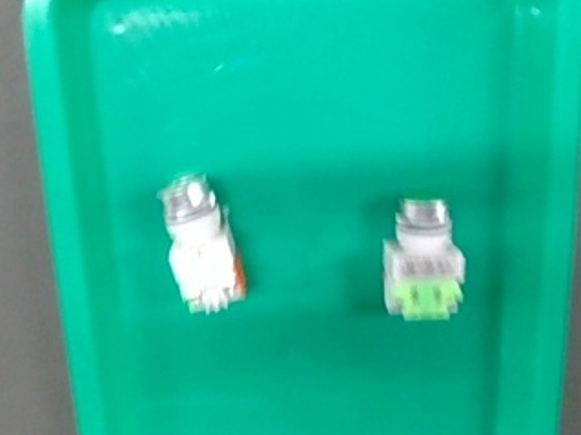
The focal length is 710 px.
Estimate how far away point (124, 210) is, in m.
0.38
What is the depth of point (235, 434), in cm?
41.7
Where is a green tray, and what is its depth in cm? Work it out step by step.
Pixel: (339, 71)
Edges: (53, 250), (571, 225)
Size in pixels = sqrt((571 - 53)^2 + (250 - 225)^2) = 519 px
Physical size: about 26.1 cm
Distance from the camera = focal length * physical size / size in pixels = 710 * 26.1 / 519 = 35.7 cm
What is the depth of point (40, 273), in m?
0.39
